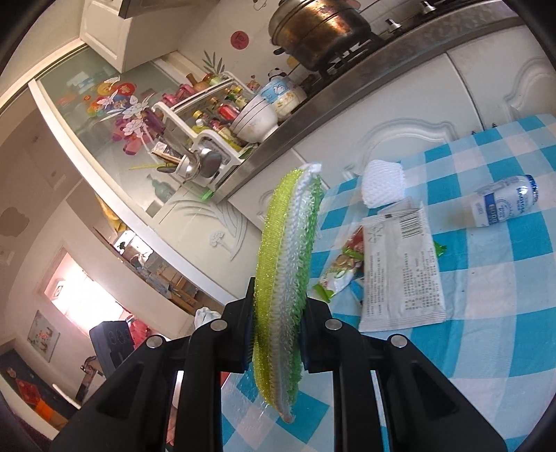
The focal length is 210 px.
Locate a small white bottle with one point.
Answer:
[504,205]

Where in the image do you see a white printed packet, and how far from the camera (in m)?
(400, 268), 0.199 m

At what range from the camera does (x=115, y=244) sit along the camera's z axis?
3.498 meters

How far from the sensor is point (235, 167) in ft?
2.091

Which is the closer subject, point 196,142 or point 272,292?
point 272,292

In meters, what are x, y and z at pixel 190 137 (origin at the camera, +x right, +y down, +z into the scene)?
(-0.285, -0.296, 0.599)

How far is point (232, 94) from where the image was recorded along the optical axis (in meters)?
0.706

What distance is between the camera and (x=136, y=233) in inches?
25.11

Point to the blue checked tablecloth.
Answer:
(504, 313)

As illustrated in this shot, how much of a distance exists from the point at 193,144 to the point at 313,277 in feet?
1.825

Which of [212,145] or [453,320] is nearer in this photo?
[453,320]

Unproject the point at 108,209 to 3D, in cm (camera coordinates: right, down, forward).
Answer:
(-65.4, -8.1, 62.2)

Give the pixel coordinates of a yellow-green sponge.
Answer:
(285, 278)

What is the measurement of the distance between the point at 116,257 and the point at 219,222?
2.046 metres

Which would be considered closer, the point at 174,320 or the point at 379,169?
the point at 379,169

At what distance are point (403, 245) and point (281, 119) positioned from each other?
20.32 inches

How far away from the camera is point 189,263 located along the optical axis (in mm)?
731

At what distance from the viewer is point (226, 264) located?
2.793 feet

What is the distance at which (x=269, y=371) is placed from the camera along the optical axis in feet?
0.273

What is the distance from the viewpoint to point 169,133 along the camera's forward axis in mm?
586

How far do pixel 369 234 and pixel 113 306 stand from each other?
4.804 m
